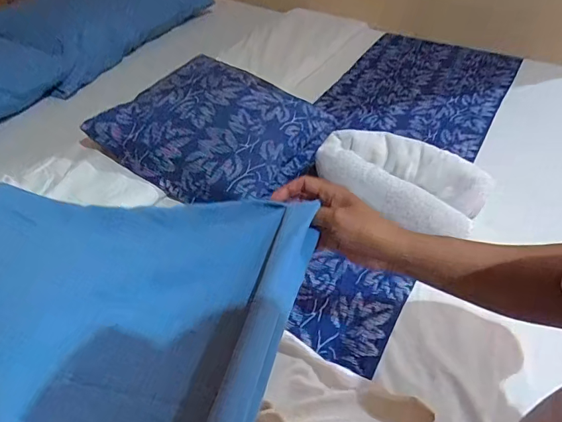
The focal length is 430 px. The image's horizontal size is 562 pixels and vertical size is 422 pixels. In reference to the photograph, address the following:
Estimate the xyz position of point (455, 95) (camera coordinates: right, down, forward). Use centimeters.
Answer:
(43.0, -28.4, 105.8)

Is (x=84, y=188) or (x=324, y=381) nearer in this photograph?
(x=324, y=381)

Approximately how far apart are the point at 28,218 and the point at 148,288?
0.25 m

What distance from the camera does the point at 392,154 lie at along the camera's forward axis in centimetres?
76.9

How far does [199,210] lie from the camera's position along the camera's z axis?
48.5cm

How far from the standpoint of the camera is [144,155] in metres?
0.79

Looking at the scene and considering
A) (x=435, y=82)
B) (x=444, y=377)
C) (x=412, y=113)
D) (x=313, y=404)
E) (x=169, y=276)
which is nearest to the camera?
(x=313, y=404)

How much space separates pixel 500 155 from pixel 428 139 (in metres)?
0.39

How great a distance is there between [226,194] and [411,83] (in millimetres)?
615

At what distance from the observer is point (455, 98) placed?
1045 mm

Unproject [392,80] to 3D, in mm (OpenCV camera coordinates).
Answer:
(288, -335, 1108)

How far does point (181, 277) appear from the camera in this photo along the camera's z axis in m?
0.43

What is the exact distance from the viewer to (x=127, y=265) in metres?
0.45

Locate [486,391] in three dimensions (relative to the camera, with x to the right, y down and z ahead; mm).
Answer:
(260, 229, 545)

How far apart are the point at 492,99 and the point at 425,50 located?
11.30 inches

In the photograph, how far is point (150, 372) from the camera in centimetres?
36.9

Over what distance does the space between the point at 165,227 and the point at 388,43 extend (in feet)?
3.54

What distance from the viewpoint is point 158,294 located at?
0.42m

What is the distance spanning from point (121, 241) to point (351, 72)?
85.9cm

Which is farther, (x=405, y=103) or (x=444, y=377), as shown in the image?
(x=405, y=103)

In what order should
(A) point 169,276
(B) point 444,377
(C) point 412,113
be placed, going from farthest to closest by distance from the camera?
(C) point 412,113 → (B) point 444,377 → (A) point 169,276

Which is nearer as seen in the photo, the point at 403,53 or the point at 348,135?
the point at 348,135

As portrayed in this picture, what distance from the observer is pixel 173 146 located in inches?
30.69
